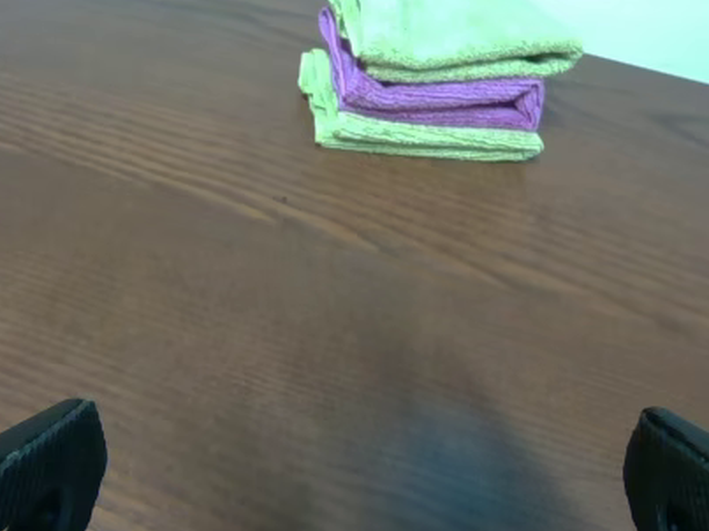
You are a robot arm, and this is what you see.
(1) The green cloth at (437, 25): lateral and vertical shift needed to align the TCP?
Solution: Relative to where the gripper currently aims, the green cloth at (437, 25) lies 0.047 meters to the right and 0.031 meters up.
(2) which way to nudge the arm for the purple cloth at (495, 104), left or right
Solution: The lateral correction needed for the purple cloth at (495, 104) is to the right.
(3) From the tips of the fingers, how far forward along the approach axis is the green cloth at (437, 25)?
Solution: Along the tool axis, the green cloth at (437, 25) sits beyond the tool tip by 0.300 meters.
